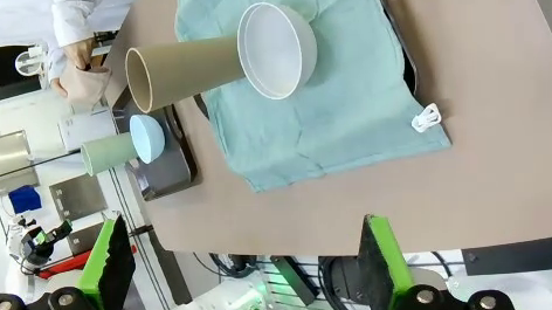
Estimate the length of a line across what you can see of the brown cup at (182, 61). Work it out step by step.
True size: about 7.3 cm
Edges: (178, 42), (190, 96)
Apparent size = sqrt((190 - 178)^2 + (96 - 42)^2) = 55 px
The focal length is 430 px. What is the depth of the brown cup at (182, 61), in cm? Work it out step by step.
Distance = focal length * true size / apparent size = 430 * 7.3 / 55 = 57.1 cm
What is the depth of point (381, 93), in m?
0.419
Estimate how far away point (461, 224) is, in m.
0.409
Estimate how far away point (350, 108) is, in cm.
46.5
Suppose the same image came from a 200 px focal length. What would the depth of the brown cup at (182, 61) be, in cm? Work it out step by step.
Distance = focal length * true size / apparent size = 200 * 7.3 / 55 = 26.5 cm
